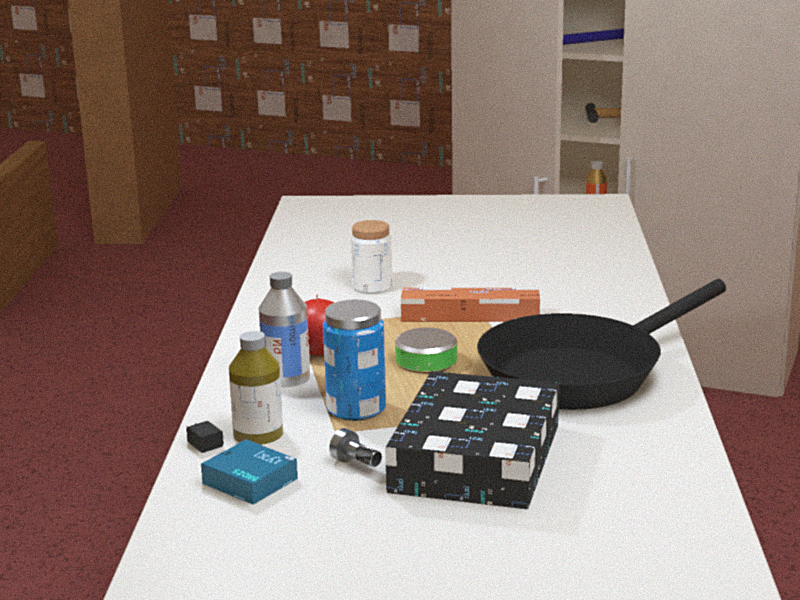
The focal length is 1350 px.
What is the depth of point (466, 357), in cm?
186.1
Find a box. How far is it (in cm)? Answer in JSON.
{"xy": [474, 440], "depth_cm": 150.1}
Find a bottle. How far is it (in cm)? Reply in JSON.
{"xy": [286, 329], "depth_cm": 175.3}
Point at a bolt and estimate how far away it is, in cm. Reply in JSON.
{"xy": [352, 448], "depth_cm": 156.3}
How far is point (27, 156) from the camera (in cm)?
415.6
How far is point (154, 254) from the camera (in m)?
4.374
